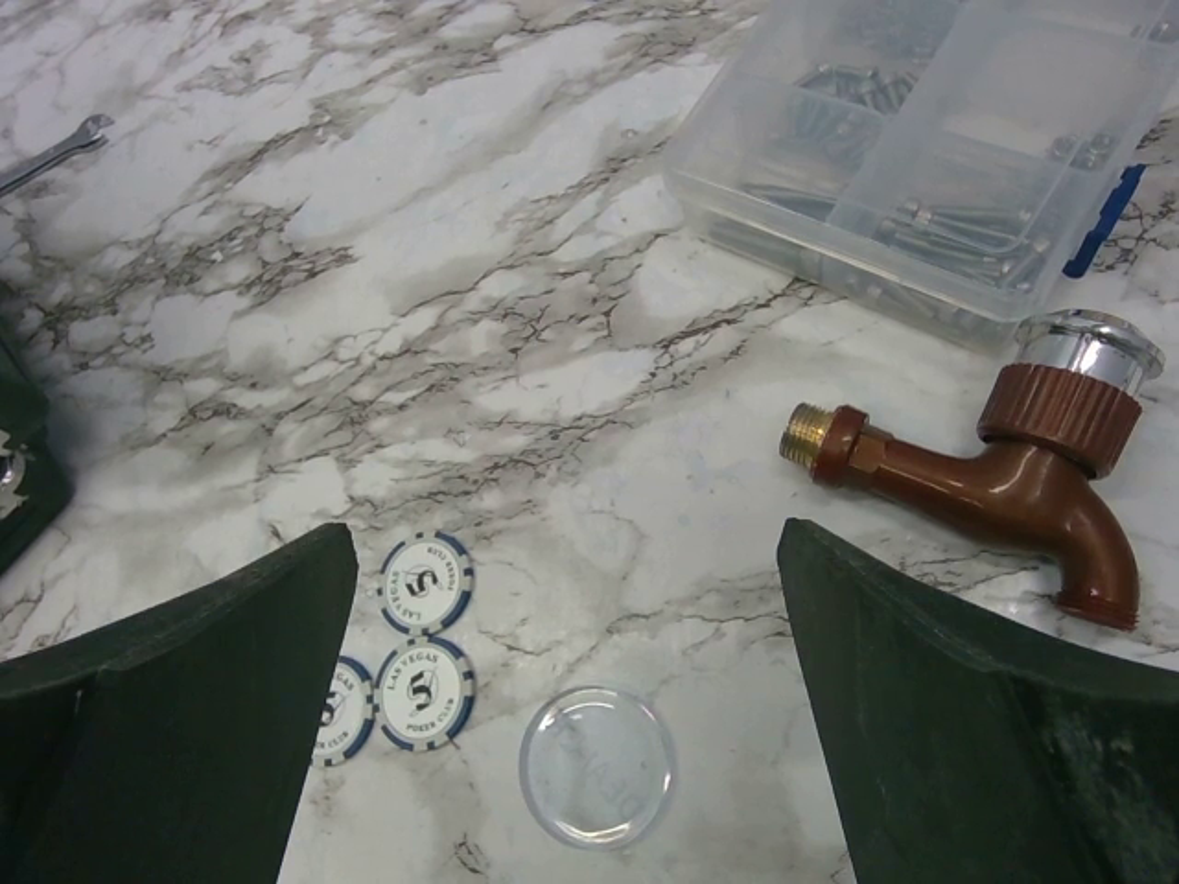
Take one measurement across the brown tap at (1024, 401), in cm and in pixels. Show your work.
Real size ≈ 7.0 cm
Edge pixels: (959, 528), (1070, 312)
Size in pixels = √((1070 − 959)² + (528 − 312)²) = 243 px
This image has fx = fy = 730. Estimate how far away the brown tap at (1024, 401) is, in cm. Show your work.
Distance = focal length × real size ÷ size in pixels = 730 × 7.0 ÷ 243 = 21.0 cm
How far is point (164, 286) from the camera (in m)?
0.385
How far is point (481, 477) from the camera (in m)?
0.287
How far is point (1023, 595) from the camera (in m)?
0.217
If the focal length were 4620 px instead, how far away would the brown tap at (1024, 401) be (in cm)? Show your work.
Distance = focal length × real size ÷ size in pixels = 4620 × 7.0 ÷ 243 = 133.1 cm
